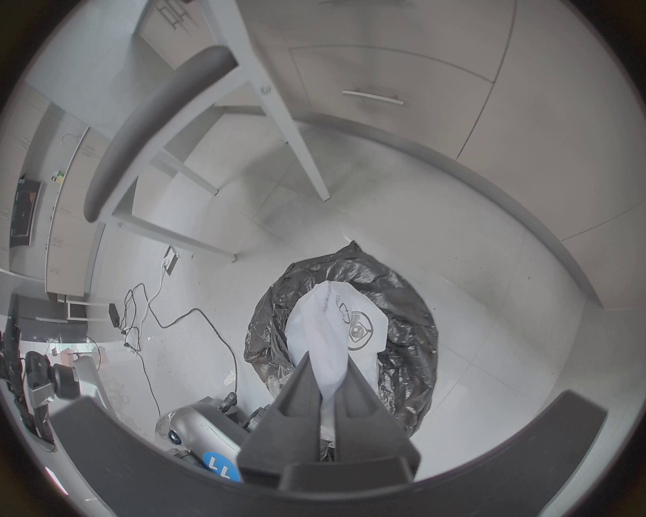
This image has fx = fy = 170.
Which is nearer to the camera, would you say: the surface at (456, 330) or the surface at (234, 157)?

The surface at (456, 330).

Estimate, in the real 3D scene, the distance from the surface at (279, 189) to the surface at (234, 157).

35.4 centimeters.

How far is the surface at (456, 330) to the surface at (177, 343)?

101.5 centimeters.

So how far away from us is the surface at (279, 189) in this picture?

57.1 centimeters.

